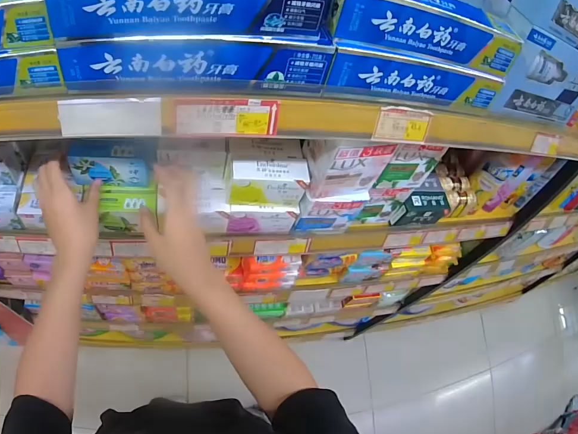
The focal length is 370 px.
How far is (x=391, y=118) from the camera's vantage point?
14.41 inches

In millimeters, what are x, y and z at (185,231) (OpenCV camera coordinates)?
(-117, 17, 404)

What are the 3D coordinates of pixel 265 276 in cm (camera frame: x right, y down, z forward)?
(-4.7, 12.3, 75.6)

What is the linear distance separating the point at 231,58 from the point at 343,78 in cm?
10.6

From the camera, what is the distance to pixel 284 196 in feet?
1.60

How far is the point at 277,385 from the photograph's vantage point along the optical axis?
414 mm

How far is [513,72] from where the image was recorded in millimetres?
352

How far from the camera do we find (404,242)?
2.141 ft

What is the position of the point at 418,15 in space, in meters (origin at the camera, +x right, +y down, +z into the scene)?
(0.127, -0.169, 0.276)

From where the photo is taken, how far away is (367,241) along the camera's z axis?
63.3 cm

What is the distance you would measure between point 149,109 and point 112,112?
1.31 inches

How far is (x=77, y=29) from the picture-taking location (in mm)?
213

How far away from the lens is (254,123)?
33.0cm

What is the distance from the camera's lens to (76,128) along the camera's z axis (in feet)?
0.93
